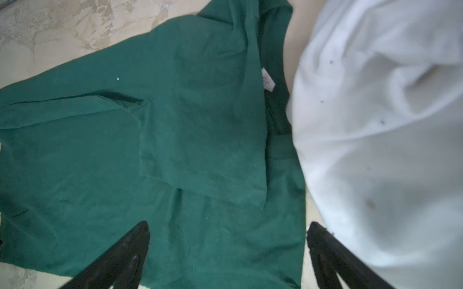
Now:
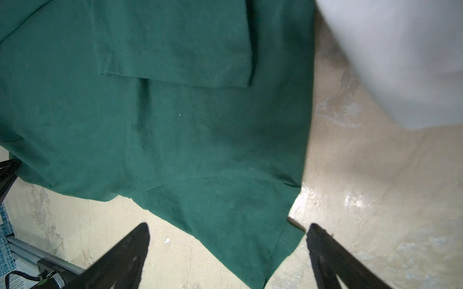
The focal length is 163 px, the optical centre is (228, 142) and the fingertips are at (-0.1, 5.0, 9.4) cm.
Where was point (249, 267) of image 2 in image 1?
out of view
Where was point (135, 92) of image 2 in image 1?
[172, 196]
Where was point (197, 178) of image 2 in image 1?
[216, 273]
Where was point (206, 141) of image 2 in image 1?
[227, 242]
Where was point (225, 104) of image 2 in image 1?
[244, 215]
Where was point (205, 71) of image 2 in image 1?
[231, 191]
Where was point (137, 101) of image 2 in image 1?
[172, 203]
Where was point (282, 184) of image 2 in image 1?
[288, 286]
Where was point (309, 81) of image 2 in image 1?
[303, 213]
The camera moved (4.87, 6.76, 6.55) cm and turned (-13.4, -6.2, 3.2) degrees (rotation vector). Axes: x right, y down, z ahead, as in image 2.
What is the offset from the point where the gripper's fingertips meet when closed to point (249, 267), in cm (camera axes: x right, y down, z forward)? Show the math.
Match in image 1: out of view, so can't triangulate
Estimated depth ≈ 17.0 cm
Right of the camera ≈ 2.1 cm
Down from the camera ≈ 12.3 cm
Offset = (right, down, depth) - fingertips = (2.1, 12.3, 17.0) - (-0.1, 5.0, 9.4) = (2.2, 7.3, 7.6) cm
Between the fingers? no
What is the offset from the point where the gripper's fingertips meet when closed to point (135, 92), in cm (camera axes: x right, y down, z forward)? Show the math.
Match in image 1: (172, 196)
Lens distortion: small, but non-square pixels can throw off triangulation
Estimated depth ≈ 17.6 cm
Right of the camera ≈ -10.1 cm
Down from the camera ≈ -5.1 cm
Offset = (right, down, depth) - fingertips = (-10.1, -5.1, 17.6) - (-0.1, 5.0, 9.4) = (-10.0, -10.1, 8.2) cm
Between the fingers? no
